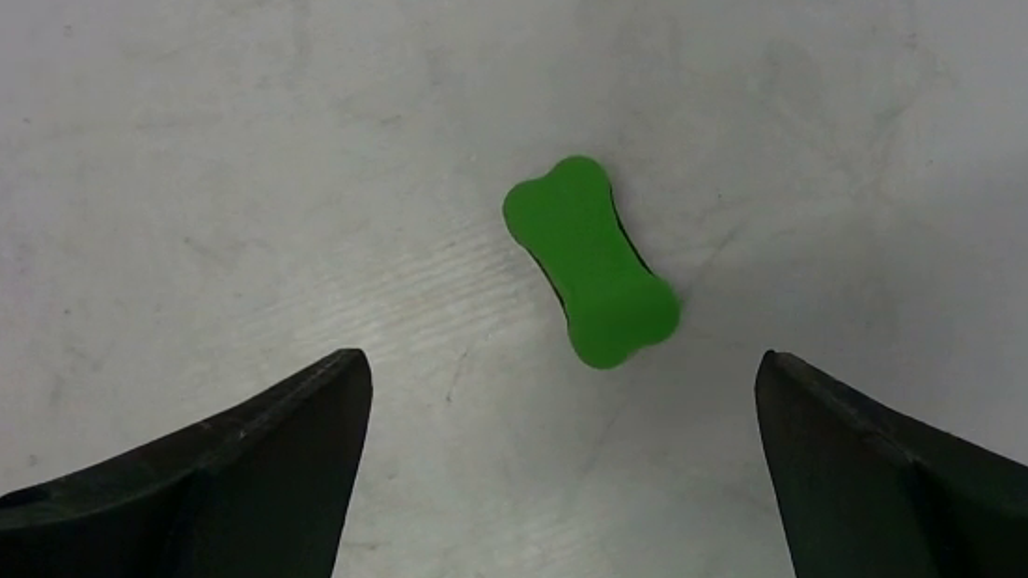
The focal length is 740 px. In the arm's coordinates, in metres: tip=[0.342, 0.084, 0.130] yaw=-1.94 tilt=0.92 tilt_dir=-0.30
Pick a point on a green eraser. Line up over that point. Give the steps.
Green eraser: at (560, 215)
Where the gripper would land: (581, 332)
Offset right in the picture ≈ -0.007 m
Offset up in the picture ≈ 0.041 m
Picture right, in the arm's axes = (cos(yaw), sin(yaw)) = (cos(-1.94), sin(-1.94)) = (-0.361, -0.933)
Picture up, in the arm's axes = (-sin(yaw), cos(yaw)) = (0.933, -0.361)
Move = offset right × picture right + offset up × picture up = -0.007 × (-0.361, -0.933) + 0.041 × (0.933, -0.361) = (0.041, -0.008) m
Target = tip + move = (0.342, 0.084) + (0.041, -0.008) = (0.383, 0.076) m
Length of the move = √(0.041² + (-0.008)²) = 0.042 m
Lined up before moving (within 0.02 m)? 0.042 ≥ 0.02, so no
